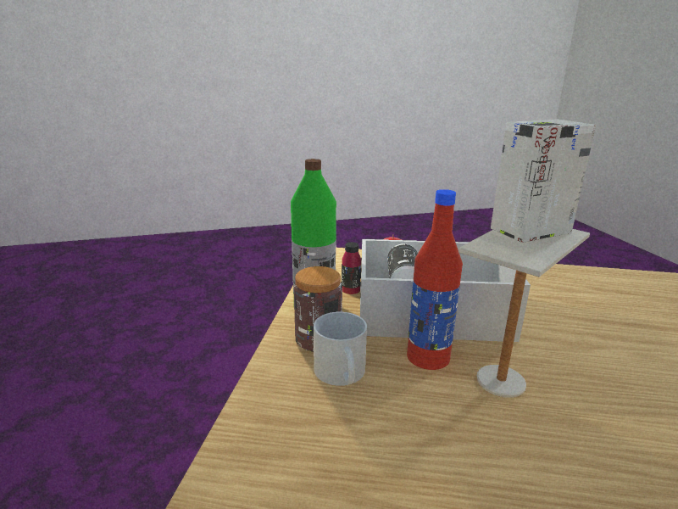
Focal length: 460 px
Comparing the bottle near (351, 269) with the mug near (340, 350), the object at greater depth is the bottle.
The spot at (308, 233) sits 858 millimeters from the camera.
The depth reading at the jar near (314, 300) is 772 millimeters.
